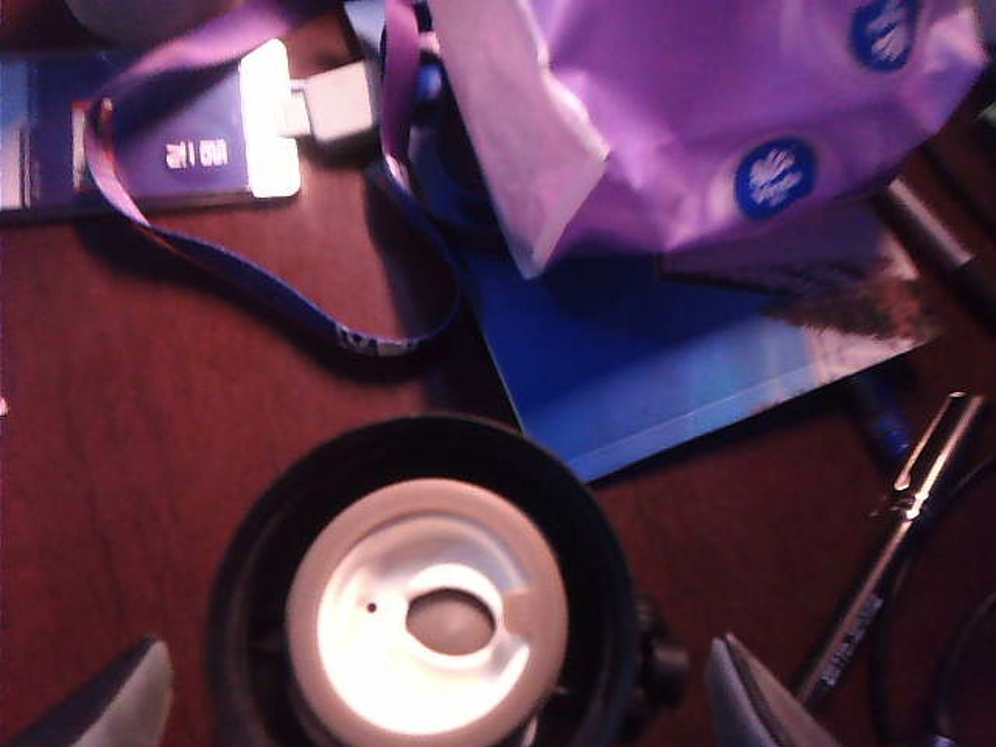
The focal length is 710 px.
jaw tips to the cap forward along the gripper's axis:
0.009 m
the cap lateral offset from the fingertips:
left 0.003 m
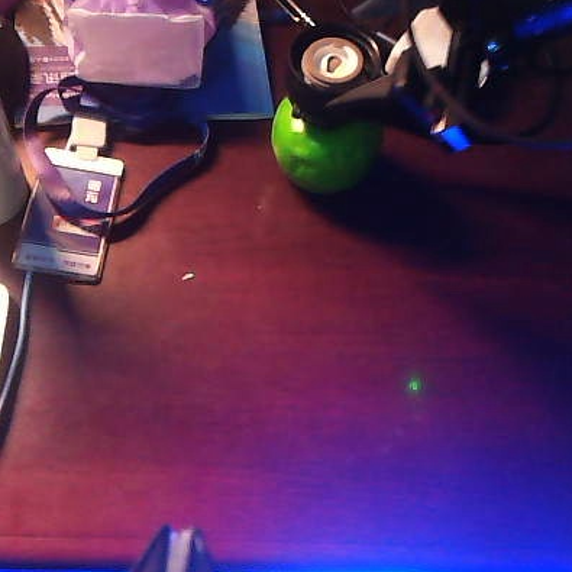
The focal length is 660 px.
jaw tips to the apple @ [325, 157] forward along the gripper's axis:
0.382 m
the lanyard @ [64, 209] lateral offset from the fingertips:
left 0.124 m
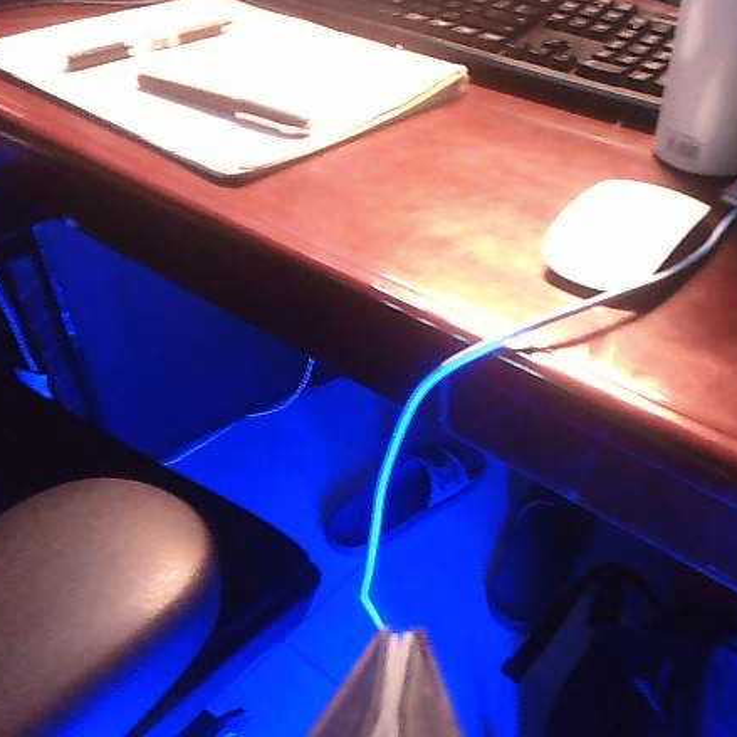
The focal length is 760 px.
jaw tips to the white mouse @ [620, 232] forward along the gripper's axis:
0.294 m
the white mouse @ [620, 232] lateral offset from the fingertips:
right 0.079 m
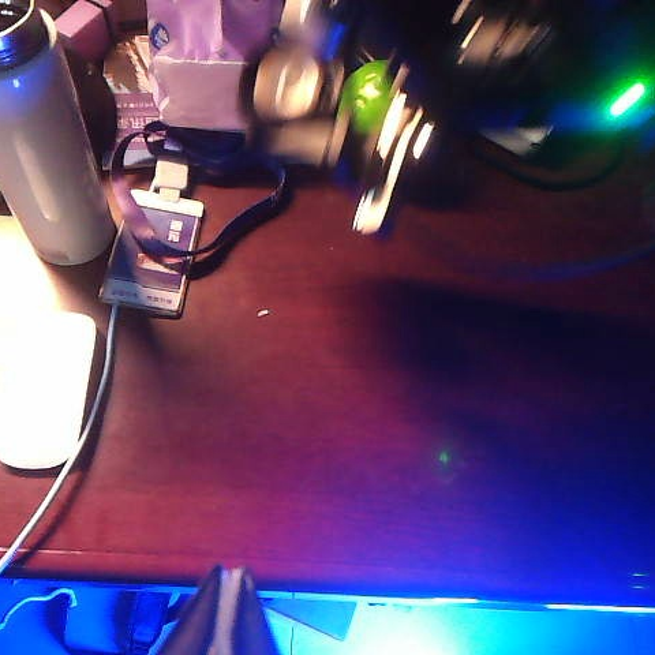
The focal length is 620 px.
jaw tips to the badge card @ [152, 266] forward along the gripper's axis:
0.372 m
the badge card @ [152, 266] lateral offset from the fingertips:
left 0.100 m
